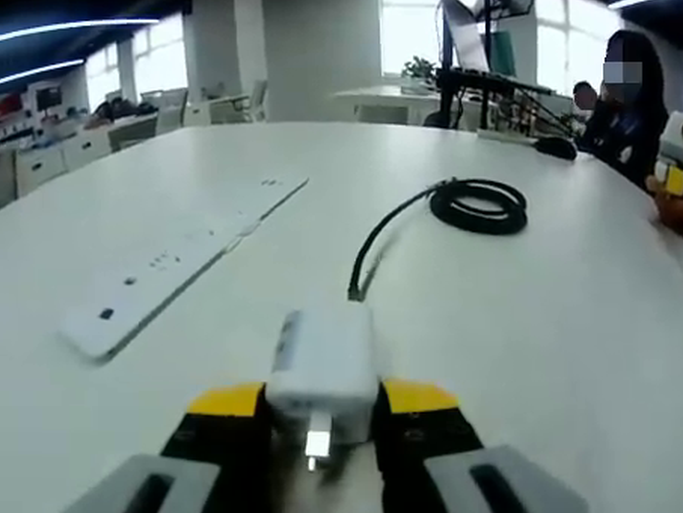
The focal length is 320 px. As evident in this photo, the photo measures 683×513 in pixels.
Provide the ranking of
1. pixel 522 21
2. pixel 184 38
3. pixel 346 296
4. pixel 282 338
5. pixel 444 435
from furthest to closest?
pixel 184 38 → pixel 522 21 → pixel 346 296 → pixel 282 338 → pixel 444 435

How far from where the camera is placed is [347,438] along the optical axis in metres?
0.10

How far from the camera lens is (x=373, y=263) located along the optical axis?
215 millimetres

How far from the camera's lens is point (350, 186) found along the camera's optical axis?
0.34m

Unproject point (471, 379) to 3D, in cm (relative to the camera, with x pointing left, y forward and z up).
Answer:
(-6.0, 13.1, -5.7)

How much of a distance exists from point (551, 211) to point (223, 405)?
34.5cm

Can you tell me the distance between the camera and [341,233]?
25.3 cm

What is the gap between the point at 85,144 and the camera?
5.221 ft

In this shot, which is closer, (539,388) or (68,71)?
(539,388)

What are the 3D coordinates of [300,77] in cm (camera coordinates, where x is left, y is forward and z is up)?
(57.8, 424.7, 269.0)

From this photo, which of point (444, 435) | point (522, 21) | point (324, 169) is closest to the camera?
point (444, 435)

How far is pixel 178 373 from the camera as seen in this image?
0.13 metres

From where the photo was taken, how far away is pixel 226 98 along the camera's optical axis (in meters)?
3.13

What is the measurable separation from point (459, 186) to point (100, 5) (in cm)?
543.6

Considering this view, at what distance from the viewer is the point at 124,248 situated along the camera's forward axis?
0.23m

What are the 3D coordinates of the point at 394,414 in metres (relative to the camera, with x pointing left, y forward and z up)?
(-0.017, 0.087, -0.048)

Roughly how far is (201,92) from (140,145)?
362.9cm

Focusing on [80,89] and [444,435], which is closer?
[444,435]

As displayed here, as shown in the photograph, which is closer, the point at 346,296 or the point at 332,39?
the point at 346,296

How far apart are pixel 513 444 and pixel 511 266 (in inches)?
5.45

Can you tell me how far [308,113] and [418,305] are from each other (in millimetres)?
4871

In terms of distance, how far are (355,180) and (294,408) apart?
1.004 ft

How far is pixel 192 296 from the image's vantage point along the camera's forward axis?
183 millimetres
